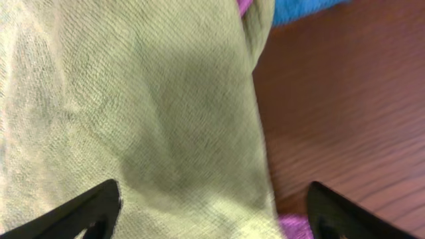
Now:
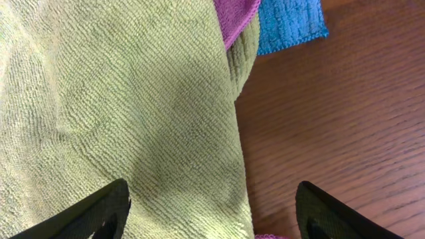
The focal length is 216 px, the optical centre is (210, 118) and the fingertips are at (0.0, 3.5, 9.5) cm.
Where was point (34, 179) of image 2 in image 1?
[47, 161]
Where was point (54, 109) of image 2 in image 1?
[61, 88]
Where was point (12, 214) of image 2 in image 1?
[30, 196]
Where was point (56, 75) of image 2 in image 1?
[60, 51]
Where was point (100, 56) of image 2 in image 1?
[104, 25]
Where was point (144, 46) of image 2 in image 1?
[150, 12]
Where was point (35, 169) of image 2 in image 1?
[47, 150]
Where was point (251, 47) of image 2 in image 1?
[266, 14]
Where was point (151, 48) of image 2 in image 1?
[159, 14]
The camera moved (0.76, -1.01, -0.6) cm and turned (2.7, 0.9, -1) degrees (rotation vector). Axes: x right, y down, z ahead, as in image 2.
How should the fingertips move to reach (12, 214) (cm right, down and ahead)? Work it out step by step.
Match in image 1: (30, 196)
Lens distortion: small
Corrected for the turn = (30, 196) rotated by (-2.7, -0.9, 1) degrees = (19, 206)
Disparity in y = 206 - 214 = -8 px, too small to triangulate
Depth by eye: about 12.3 cm
Right of the camera = (x - centre x) * depth / focal length = (12 - 210) * 12.3 / 216 = -11.3 cm
Down from the camera = (y - centre y) * depth / focal length = (214 - 118) * 12.3 / 216 = 5.5 cm
Offset = (right, down, depth) - fingertips = (-11.3, 5.5, 12.3) - (0.0, 3.5, 9.5) = (-11.3, 2.0, 2.8) cm
Is that point where the fingertips would close? no
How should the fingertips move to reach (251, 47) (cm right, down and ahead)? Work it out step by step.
Match in image 1: (266, 14)
Lens distortion: small
Corrected for the turn = (266, 14) rotated by (-2.7, -0.9, 1) degrees = (263, 28)
Disparity in y = 28 - 47 = -19 px
Pixels from centre = 28 - 118 = -90 px
Depth = (focal length * move down - pixels from centre * move ahead) / disparity = (216 * (-1.01) - (-90) * (-0.6)) / (-19) = (-218.16 - 54) / (-19) = -272.16 / (-19) = 14.3 cm
Right of the camera = (x - centre x) * depth / focal length = (251 - 210) * 14.3 / 216 = 2.7 cm
Down from the camera = (y - centre y) * depth / focal length = (47 - 118) * 14.3 / 216 = -4.7 cm
Offset = (right, down, depth) - fingertips = (2.7, -4.7, 14.3) - (0.0, 3.5, 9.5) = (2.7, -8.2, 4.8) cm
Is that point where the fingertips would close? no
